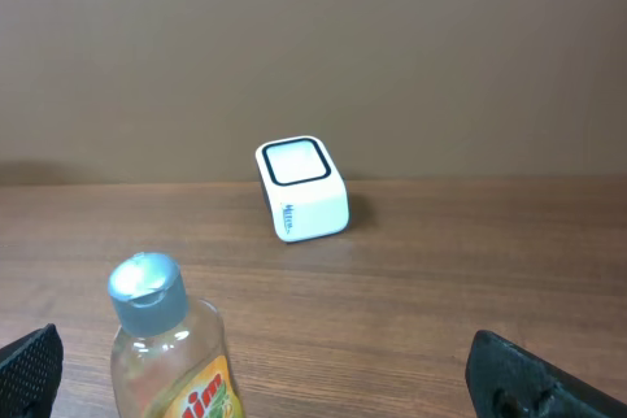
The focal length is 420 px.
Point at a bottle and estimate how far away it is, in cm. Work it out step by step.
Position in the image: (174, 386)
Opposite edges: (110, 361), (224, 334)
Size in pixels = sqrt((224 - 110)^2 + (361 - 334)^2) = 117 px
Actual size ≈ 5.4 cm
Depth = focal length * actual size / size in pixels = 420 * 5.4 / 117 = 19.4 cm
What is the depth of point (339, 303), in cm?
39.3
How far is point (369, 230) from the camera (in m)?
0.50
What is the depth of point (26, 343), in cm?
8.2
